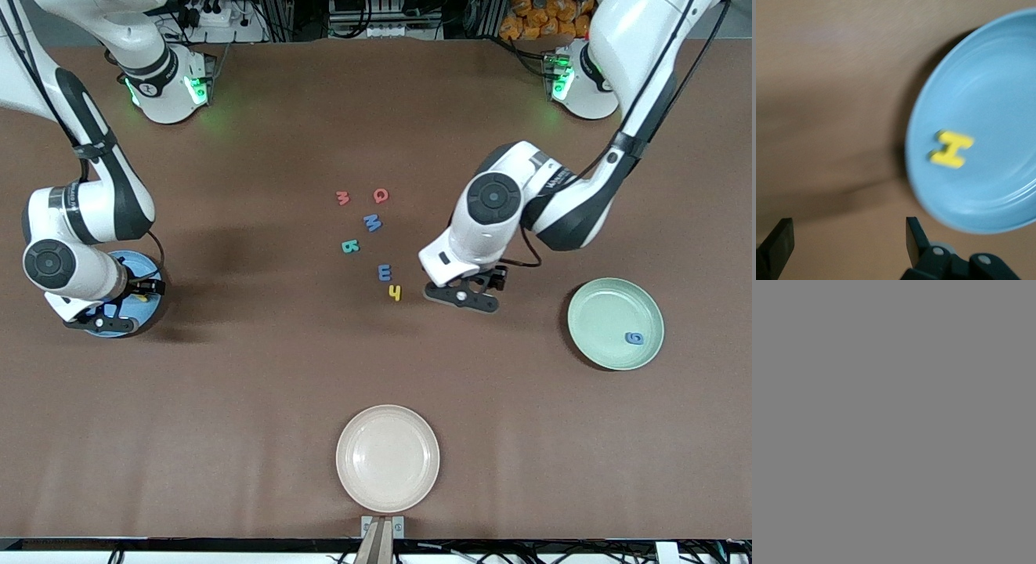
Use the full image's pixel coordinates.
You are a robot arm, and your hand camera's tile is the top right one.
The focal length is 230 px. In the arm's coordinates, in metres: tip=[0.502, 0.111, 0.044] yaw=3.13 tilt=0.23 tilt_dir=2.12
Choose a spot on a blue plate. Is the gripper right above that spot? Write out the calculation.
Blue plate: at (1002, 105)
Spot straight below the gripper: (845, 189)
Error right in the image: about 0.145 m
Error up in the image: about 0.075 m
Image right, in the arm's axes = (cos(yaw), sin(yaw)) = (cos(3.13), sin(3.13)) = (-1.000, 0.012)
Image up, in the arm's axes = (-sin(yaw), cos(yaw)) = (-0.012, -1.000)
Move = error right * image right + error up * image up = 0.145 * (-1.000, 0.012) + 0.075 * (-0.012, -1.000) = (-0.146, -0.073) m
Target = tip + move = (0.502, 0.111) + (-0.146, -0.073) = (0.356, 0.038) m
Length of the move = sqrt((-0.146)^2 + (-0.073)^2) = 0.163 m
Lined up (within 0.02 m)? 0.163 >= 0.02, so no
